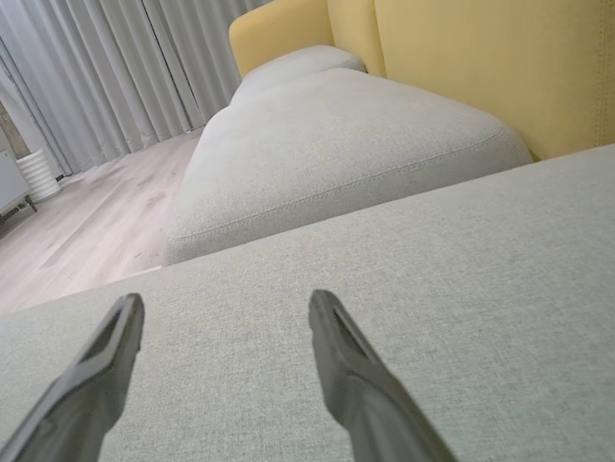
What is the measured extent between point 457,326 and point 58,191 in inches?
140.34

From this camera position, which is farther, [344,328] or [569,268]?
[569,268]

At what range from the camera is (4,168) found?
2481mm

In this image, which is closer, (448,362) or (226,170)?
(448,362)

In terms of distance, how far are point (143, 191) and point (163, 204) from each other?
1.445 feet

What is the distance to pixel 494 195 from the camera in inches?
15.15

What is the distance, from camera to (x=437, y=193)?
1.426 ft

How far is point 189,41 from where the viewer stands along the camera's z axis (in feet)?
10.976

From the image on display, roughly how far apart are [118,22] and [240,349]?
147.94 inches

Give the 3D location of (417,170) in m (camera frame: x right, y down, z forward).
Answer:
(0.146, -0.080, 0.612)

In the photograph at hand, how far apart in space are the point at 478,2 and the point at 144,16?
10.632 ft

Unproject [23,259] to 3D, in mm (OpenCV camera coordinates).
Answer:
(-1422, 132, 1830)

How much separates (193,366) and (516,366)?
0.179 meters

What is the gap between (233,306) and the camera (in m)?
0.308

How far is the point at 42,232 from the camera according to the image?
218.3 centimetres

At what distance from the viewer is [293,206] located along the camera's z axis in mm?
609

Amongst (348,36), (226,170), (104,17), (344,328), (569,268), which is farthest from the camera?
(104,17)

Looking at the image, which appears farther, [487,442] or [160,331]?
[160,331]

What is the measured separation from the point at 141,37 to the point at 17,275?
2415 mm

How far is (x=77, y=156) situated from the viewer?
3587 millimetres

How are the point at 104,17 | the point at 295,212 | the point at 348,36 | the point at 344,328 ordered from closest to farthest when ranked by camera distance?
the point at 344,328 → the point at 295,212 → the point at 348,36 → the point at 104,17

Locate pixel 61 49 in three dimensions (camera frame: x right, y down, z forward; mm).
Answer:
(-2049, -1551, 3246)

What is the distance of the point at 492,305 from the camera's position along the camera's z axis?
9.94 inches
